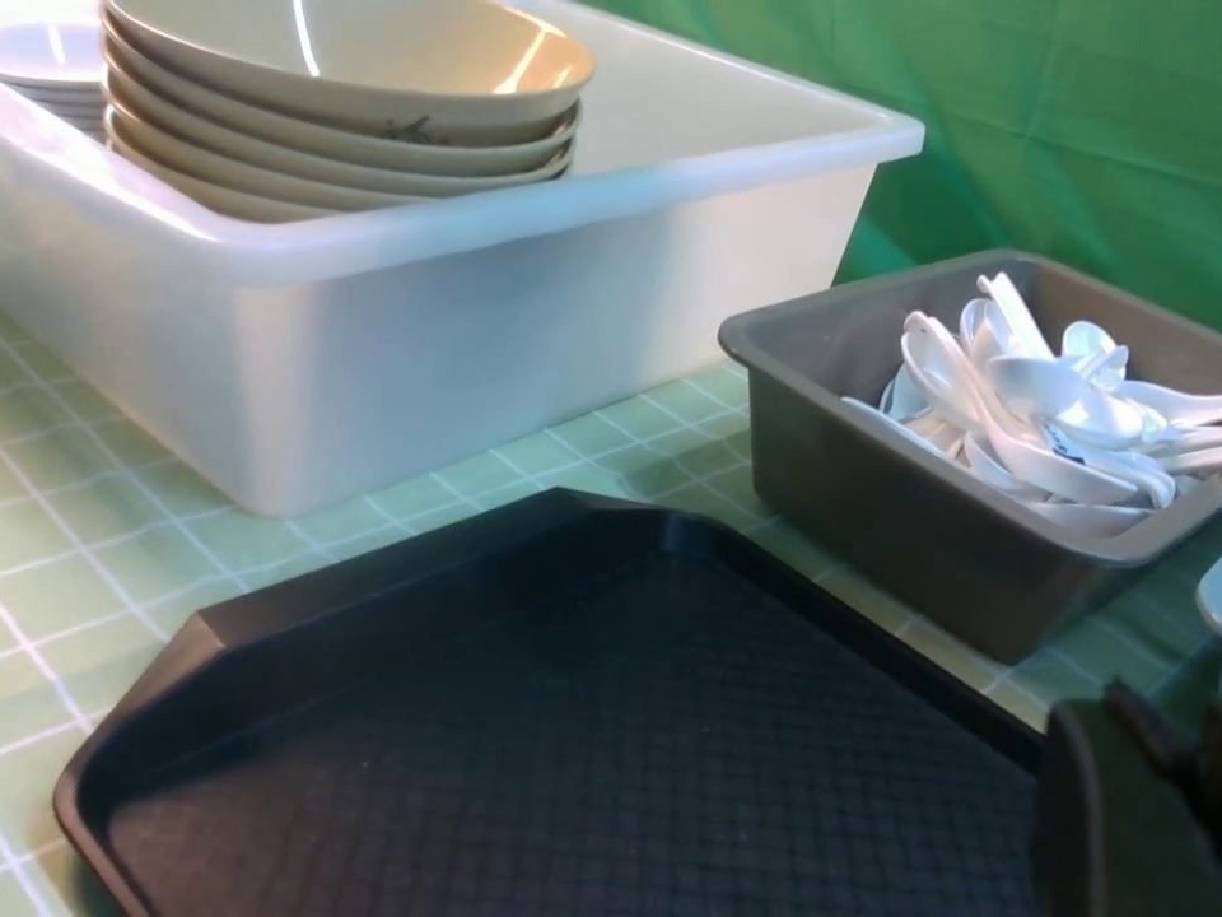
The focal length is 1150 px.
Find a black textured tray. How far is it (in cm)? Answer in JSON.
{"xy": [558, 740], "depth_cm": 42.2}
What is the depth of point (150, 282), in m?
0.451
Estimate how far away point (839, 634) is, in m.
0.498
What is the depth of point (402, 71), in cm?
57.7
